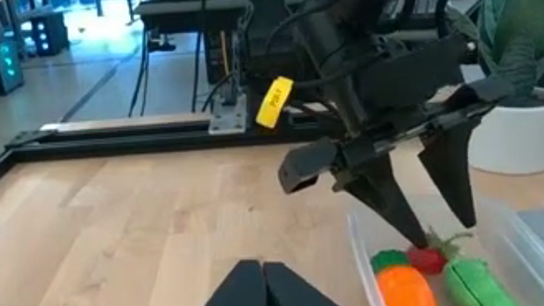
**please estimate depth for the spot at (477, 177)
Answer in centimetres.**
60.3 cm

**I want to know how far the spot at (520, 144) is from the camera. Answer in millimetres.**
593 mm

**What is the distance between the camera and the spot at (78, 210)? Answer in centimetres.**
57.6 cm

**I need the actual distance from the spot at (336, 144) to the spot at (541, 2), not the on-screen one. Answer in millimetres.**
294 mm

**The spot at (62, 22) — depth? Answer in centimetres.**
482.9 cm

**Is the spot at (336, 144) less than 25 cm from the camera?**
No

